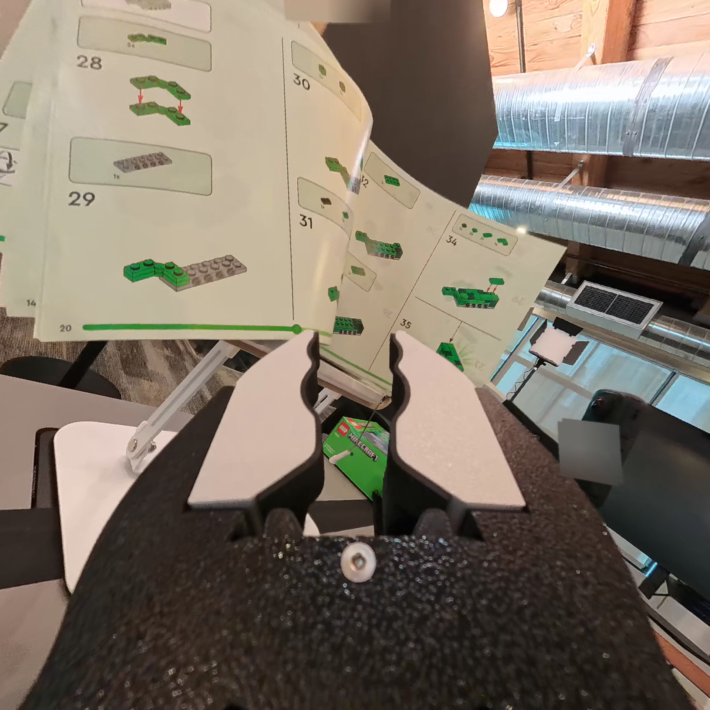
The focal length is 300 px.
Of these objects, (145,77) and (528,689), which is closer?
(528,689)

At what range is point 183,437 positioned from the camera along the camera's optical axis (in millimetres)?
76

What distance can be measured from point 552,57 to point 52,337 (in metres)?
3.451

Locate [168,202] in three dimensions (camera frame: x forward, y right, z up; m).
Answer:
(0.130, -0.081, 0.067)

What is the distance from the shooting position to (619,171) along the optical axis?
261.3 cm

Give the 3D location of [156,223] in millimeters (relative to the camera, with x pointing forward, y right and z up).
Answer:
(127, -84, 56)

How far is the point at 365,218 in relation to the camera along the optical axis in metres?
0.259

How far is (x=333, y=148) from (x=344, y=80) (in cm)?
5.2

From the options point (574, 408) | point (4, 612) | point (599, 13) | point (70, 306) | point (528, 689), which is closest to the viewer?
point (528, 689)

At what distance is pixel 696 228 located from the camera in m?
1.898

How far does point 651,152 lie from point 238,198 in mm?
2666

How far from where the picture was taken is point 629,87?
1622 mm

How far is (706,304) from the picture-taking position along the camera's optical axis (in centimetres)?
283.8

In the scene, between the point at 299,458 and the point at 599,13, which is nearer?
the point at 299,458

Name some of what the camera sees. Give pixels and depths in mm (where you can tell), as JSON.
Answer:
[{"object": "instruction booklet", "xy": [165, 184], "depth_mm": 130}, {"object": "green set box", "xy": [359, 449]}]

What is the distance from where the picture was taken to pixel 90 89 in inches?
5.05

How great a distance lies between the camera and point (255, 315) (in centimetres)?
13.5

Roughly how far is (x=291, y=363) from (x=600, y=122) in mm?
2650
